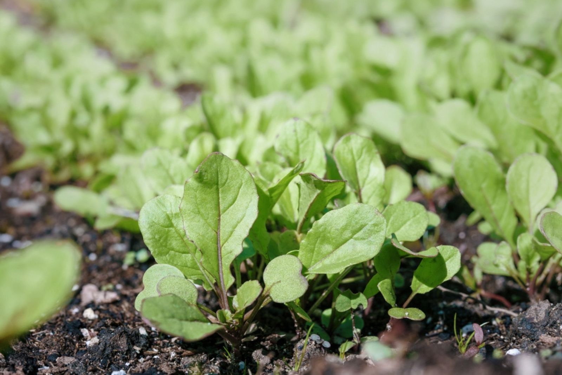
| the small seedling in soil @ (467, 340) width | 0.9 centimeters. |
| depth to the leaf stem @ (329, 289) | 26.2 centimeters. |
| the leaf stem @ (329, 289) ↔ the small seedling in soil @ (467, 340) distance | 5.0 centimeters. |
